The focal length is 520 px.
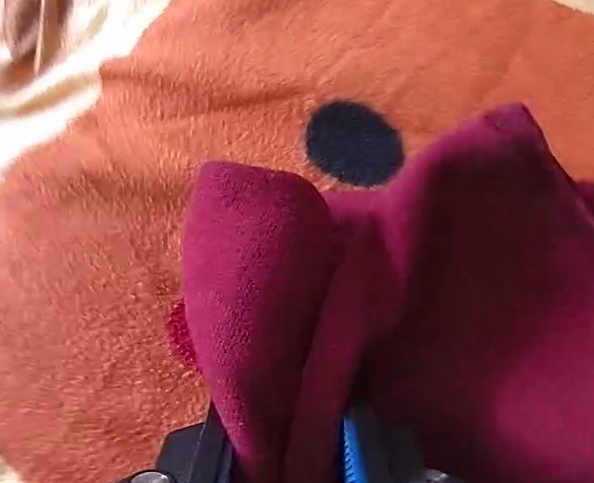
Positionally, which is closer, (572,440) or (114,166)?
(572,440)

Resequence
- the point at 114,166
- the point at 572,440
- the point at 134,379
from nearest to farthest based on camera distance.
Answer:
the point at 572,440
the point at 134,379
the point at 114,166

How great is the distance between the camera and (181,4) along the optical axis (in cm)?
21.0

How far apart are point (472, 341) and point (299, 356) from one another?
0.039 metres

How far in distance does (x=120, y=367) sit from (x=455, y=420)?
0.104m

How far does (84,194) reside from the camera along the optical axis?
18.3 centimetres

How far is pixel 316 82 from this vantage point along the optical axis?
0.170 metres

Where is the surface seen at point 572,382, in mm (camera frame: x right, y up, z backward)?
(64, -32, -106)

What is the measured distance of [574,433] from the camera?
0.101 meters

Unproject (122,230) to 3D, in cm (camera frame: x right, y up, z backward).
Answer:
(-6.1, 0.4, -17.5)

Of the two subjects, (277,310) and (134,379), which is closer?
(277,310)

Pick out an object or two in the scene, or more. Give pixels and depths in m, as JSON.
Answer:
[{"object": "fleece blanket", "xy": [376, 38], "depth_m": 0.171}]

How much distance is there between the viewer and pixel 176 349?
0.516 ft

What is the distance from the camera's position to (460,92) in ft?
0.503

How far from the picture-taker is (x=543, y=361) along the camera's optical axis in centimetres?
10.8

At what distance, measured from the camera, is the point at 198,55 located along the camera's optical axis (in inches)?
7.53

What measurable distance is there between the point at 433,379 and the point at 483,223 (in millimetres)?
38

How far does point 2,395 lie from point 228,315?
10.9cm
